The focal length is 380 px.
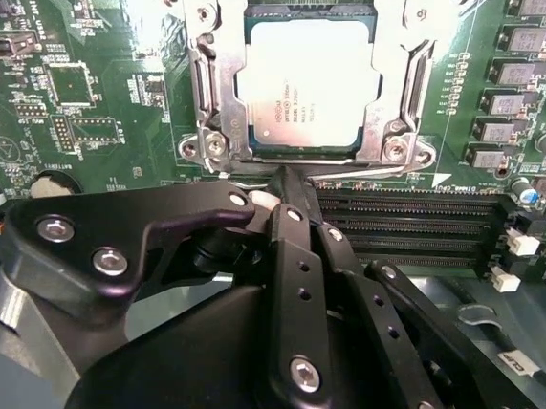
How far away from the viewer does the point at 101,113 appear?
15.4 centimetres

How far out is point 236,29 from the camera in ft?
0.416

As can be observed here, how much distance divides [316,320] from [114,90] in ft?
0.404

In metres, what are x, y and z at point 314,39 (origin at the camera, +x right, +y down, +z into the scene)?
(0.014, -0.055, 0.126)

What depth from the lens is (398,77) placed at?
13.2 cm

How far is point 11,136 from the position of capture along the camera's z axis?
0.536 feet

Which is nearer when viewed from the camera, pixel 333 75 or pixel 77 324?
pixel 77 324

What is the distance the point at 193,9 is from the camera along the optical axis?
126 millimetres

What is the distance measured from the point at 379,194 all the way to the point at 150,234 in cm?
11.0

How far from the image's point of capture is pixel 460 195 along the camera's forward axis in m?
0.161

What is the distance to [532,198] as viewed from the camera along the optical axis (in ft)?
0.491

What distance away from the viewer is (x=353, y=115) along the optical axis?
13.9 cm

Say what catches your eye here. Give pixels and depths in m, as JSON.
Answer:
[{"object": "green motherboard", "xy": [85, 89], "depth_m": 0.149}, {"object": "cpu", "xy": [309, 83], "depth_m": 0.133}]

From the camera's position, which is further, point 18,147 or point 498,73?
point 18,147

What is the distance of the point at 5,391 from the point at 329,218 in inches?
5.65

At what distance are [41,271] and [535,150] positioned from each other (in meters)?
0.168

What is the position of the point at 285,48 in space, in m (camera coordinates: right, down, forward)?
(0.004, -0.053, 0.128)

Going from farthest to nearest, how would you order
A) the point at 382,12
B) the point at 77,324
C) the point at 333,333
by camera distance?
the point at 382,12, the point at 333,333, the point at 77,324
